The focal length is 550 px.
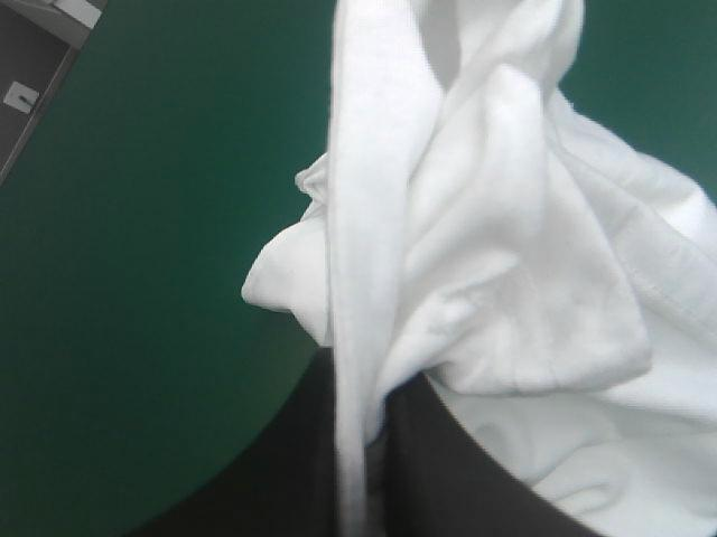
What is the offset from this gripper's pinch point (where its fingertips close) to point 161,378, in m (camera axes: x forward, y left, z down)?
(0.271, 0.139, 0.064)

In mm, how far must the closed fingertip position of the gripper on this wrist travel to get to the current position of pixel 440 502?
57

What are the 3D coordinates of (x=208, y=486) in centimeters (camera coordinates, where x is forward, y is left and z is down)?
(7.0, 1.9, 3.1)

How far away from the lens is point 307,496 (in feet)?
0.220

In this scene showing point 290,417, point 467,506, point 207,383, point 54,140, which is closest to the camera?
point 467,506

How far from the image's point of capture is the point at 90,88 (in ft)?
1.840

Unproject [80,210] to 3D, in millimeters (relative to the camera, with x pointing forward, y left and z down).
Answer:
(504, 250, -29)

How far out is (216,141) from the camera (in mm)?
449

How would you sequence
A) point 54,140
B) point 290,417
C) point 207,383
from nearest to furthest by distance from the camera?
point 290,417, point 207,383, point 54,140

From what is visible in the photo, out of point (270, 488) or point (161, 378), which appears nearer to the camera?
point (270, 488)

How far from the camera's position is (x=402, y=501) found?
0.076 m

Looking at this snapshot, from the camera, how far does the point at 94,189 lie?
0.506 metres

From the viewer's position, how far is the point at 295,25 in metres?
0.447

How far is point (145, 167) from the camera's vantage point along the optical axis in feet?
1.587

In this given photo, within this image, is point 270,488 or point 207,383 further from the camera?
point 207,383

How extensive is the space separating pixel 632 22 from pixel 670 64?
3.5cm

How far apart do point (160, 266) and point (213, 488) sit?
38.9 cm

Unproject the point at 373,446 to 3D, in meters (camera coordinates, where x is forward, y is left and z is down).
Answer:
(0.101, -0.003, 0.037)

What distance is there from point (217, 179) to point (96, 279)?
0.136 metres

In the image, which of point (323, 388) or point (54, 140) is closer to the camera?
point (323, 388)

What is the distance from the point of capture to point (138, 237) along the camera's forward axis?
0.457m

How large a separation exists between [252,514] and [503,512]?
28 mm

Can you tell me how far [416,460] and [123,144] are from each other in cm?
49.8

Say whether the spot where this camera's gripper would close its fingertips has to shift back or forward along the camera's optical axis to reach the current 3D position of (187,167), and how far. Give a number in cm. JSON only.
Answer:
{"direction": "forward", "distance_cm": 33.6}

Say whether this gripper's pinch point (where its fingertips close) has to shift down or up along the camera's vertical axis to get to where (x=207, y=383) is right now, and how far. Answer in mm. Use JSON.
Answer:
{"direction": "down", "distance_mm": 62}

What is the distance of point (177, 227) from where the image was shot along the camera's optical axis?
44.0 cm

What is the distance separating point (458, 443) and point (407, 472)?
0.011m
